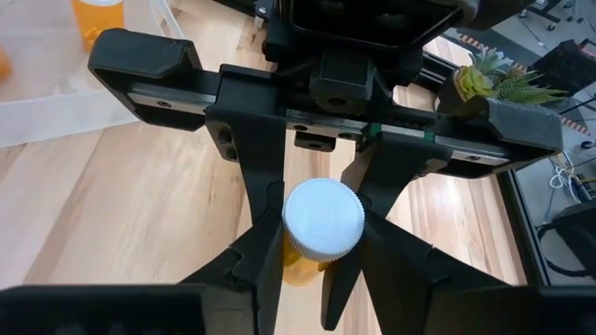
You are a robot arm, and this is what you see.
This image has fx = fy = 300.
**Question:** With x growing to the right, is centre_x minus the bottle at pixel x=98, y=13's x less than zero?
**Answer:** No

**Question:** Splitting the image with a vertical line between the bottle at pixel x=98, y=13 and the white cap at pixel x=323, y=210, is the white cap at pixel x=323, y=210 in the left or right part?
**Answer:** Right

